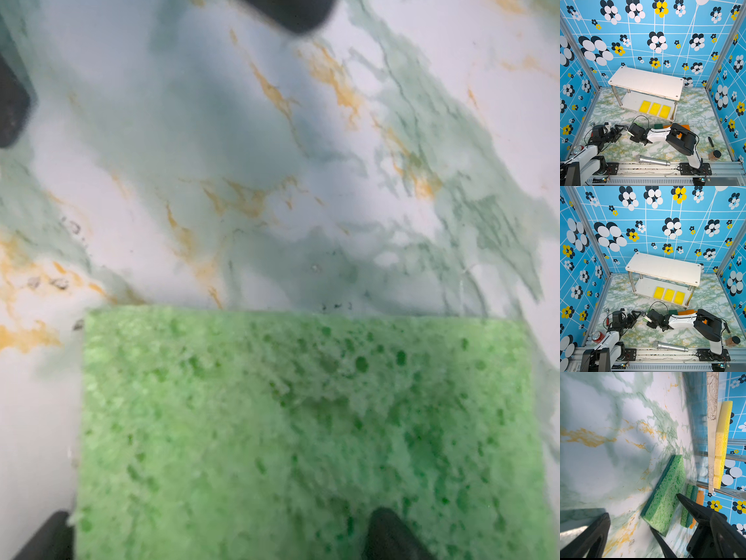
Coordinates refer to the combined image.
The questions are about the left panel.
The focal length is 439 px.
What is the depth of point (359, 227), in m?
0.14
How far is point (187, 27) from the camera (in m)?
0.13
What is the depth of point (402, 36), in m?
0.16
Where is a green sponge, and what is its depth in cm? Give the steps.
Location: (305, 432)
Endpoints: (77, 496), (547, 496)
Apparent size = 547 - 77 = 470 px
Real size ~ 10.3 cm
Distance = focal length * real size / apparent size = 439 * 10.3 / 470 = 9.6 cm
